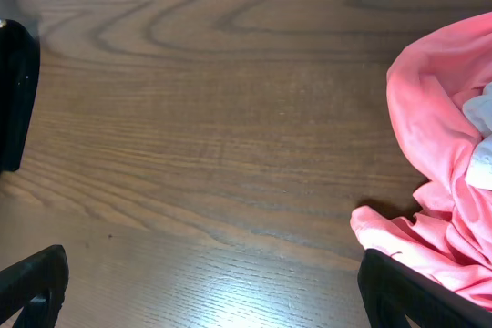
> I'm teleoperating. How do I nudge the gripper in its own frame to get to the white garment located at x=486, y=107 in meters? Leave out the unit. Positive means right and down and forward.
(+0.188, -0.021, +0.129)
> how far till the fingertips are even with the pink garment located at x=451, y=246
Give it in meters. Leave out the unit.
0.097
> Which way is the pink garment located at x=451, y=246, left or right of the gripper jaws?
right
